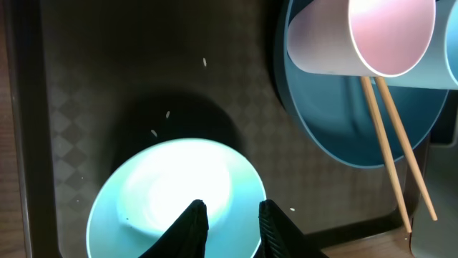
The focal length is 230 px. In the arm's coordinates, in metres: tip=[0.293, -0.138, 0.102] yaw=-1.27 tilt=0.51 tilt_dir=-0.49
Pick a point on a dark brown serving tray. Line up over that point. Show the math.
Dark brown serving tray: pixel (105, 56)
Where the gripper would land: (182, 157)
Offset right in the picture ≈ -0.054 m
Offset up in the picture ≈ 0.076 m
Picture right, in the arm's axes = (cos(yaw), sin(yaw)) = (cos(-1.27), sin(-1.27)) = (0.296, -0.955)
Picture up, in the arm's axes = (-sin(yaw), cos(yaw)) = (0.955, 0.296)
Move = offset right × picture right + offset up × picture up = -0.054 × (0.296, -0.955) + 0.076 × (0.955, 0.296) = (0.057, 0.074) m
Goal = tip + move = (0.293, -0.138) + (0.057, 0.074) = (0.350, -0.064) m
Length of the move = √(0.057² + 0.074²) = 0.093 m
Lined up before the move (within 0.02 m)? 0.093 ≥ 0.02, so no
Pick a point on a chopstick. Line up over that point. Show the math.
Chopstick: pixel (366, 83)
Where the gripper would land: (182, 157)
Offset right in the picture ≈ 0.158 m
Offset up in the picture ≈ 0.064 m
Picture right, in the arm's axes = (cos(yaw), sin(yaw)) = (cos(-1.27), sin(-1.27)) = (0.296, -0.955)
Picture up, in the arm's axes = (-sin(yaw), cos(yaw)) = (0.955, 0.296)
Move = offset right × picture right + offset up × picture up = 0.158 × (0.296, -0.955) + 0.064 × (0.955, 0.296) = (0.108, -0.132) m
Goal = tip + move = (0.293, -0.138) + (0.108, -0.132) = (0.401, -0.270) m
Length of the move = √(0.108² + (-0.132)²) = 0.171 m
Lined up before the move (within 0.02 m)? 0.171 ≥ 0.02, so no
